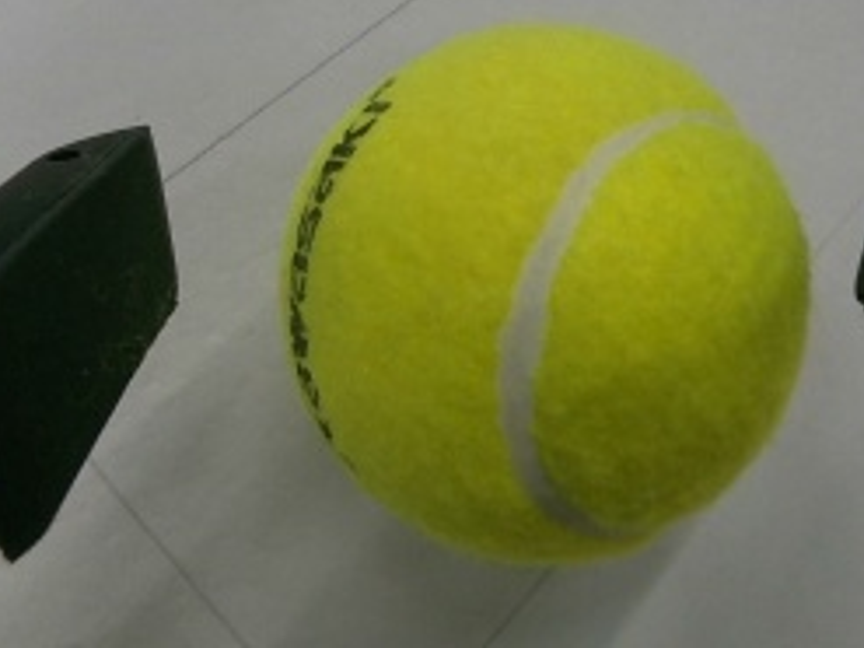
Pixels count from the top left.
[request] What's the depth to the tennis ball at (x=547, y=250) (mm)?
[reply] 70
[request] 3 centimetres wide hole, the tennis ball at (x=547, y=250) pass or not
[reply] No.
